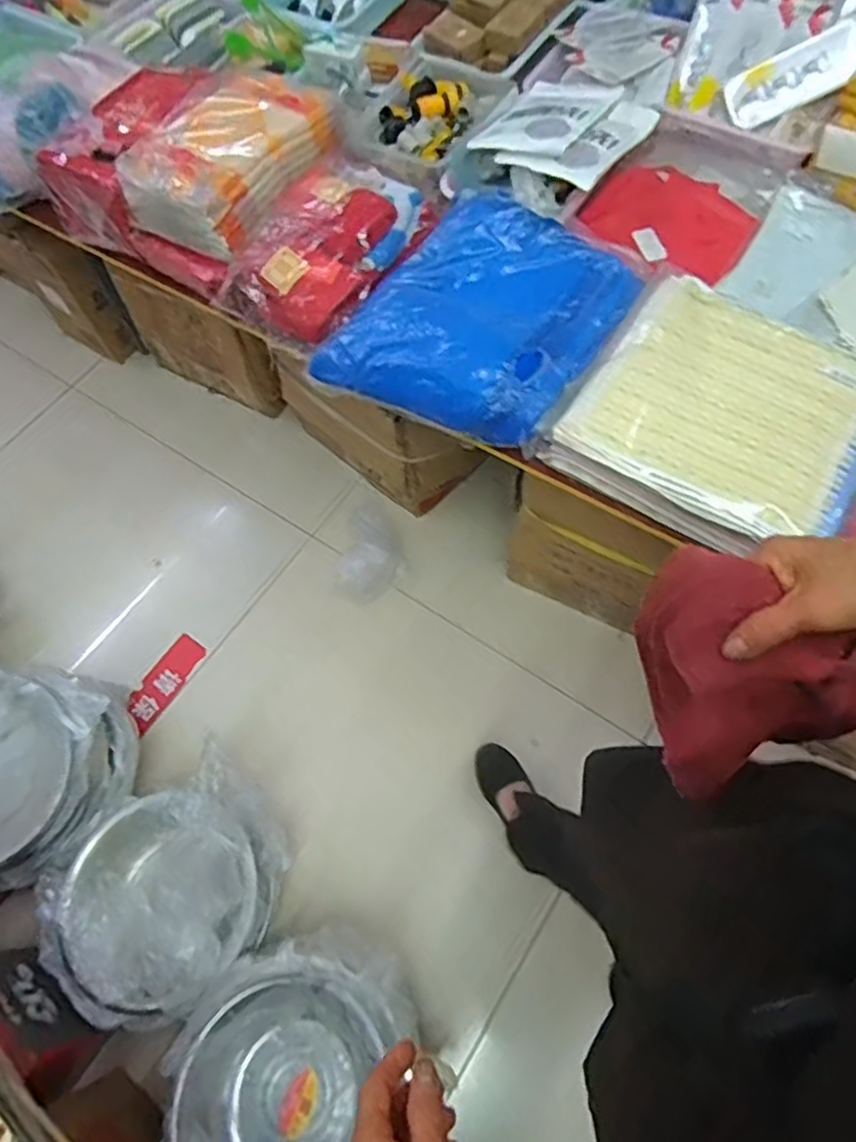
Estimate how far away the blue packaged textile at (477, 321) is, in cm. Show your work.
Edges: (555, 222), (408, 414)
True size ~ 36.1 cm
Size in pixels = sqrt((555 - 408)**2 + (414 - 222)**2) = 242 px
Focal length ~ 660 px
Depth = focal length * true size / size in pixels = 660 * 36.1 / 242 = 98.5 cm
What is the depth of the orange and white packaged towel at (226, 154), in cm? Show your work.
Edges: (289, 81), (152, 235)
True size ~ 33.4 cm
Size in pixels = sqrt((289 - 152)**2 + (235 - 81)**2) = 206 px
Depth = focal length * true size / size in pixels = 660 * 33.4 / 206 = 107.0 cm
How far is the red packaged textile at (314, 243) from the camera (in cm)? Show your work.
Edges: (386, 175), (256, 328)
True size ~ 31.9 cm
Size in pixels = sqrt((386 - 256)**2 + (328 - 175)**2) = 201 px
Depth = focal length * true size / size in pixels = 660 * 31.9 / 201 = 104.7 cm
